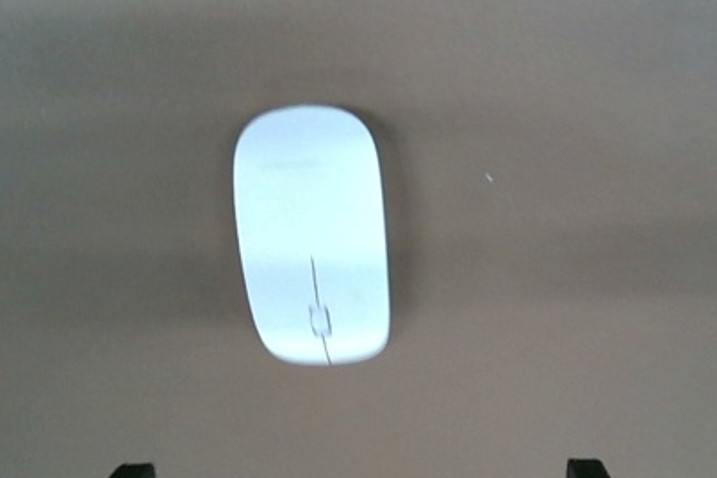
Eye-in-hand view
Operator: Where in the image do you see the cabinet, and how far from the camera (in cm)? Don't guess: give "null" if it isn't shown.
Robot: null
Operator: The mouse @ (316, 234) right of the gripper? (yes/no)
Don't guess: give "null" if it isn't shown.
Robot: No
